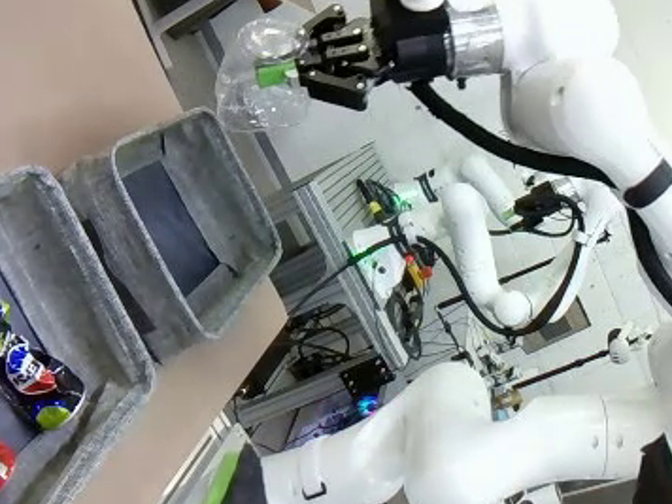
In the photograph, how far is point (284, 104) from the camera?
647 mm

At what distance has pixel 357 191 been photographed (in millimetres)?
2298

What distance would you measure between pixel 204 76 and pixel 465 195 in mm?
2142

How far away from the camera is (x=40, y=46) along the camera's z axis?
28.48 inches

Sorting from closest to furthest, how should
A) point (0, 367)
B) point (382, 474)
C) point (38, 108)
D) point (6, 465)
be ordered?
point (6, 465) < point (0, 367) < point (38, 108) < point (382, 474)

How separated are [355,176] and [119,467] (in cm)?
187.0

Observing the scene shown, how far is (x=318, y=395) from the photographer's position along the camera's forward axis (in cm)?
214.3

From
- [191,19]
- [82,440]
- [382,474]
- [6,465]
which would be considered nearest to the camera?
[6,465]

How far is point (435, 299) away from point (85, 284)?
2.012m

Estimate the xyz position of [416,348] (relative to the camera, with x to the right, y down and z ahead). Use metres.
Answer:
(0.257, 0.310, 2.179)

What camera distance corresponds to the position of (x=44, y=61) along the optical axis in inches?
28.50

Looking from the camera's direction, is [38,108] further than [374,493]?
No

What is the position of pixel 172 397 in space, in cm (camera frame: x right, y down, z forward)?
(-17.8, 15.4, 71.1)

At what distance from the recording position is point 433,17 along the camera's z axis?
60.2 centimetres

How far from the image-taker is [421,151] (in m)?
3.500

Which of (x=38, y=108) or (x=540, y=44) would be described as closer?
(x=540, y=44)

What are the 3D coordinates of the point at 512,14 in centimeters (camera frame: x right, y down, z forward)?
(16.6, -23.2, 62.0)

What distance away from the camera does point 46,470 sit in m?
0.495

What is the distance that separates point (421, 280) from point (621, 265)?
156.3 centimetres

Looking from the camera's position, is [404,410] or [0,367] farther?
[404,410]

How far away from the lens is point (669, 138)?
3.245m

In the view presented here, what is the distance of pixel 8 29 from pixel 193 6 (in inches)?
97.05

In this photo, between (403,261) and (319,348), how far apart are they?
517 mm
